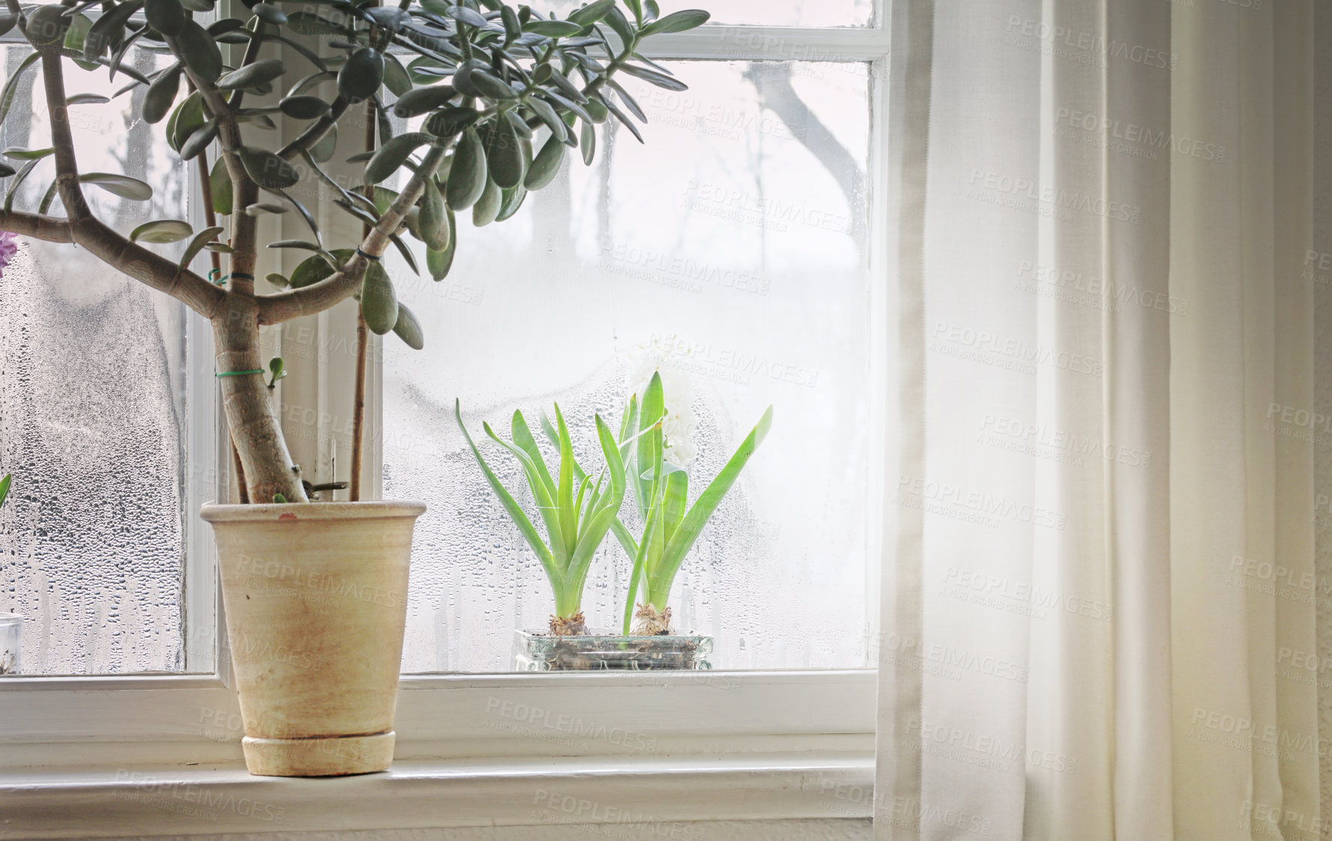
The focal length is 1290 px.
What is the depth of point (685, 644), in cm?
106.2
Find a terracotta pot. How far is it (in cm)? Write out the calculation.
Pixel: (314, 628)
Edge pixels: (312, 502), (320, 774)
Apparent size = √((320 − 312)² + (774 − 502)²) = 272 px
Real size ≈ 18.6 cm
Distance from the camera = focal length × real size ÷ apparent size = 1290 × 18.6 ÷ 272 = 88.2 cm
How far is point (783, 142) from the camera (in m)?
1.11
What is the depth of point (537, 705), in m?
1.03
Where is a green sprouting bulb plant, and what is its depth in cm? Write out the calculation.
Pixel: (667, 507)
Edge pixels: (646, 632), (659, 376)
Apparent size = √((659 − 646)² + (632 − 376)²) = 256 px
Real size ≈ 21.0 cm
Distance from the camera = focal length × real size ÷ apparent size = 1290 × 21.0 ÷ 256 = 105.8 cm
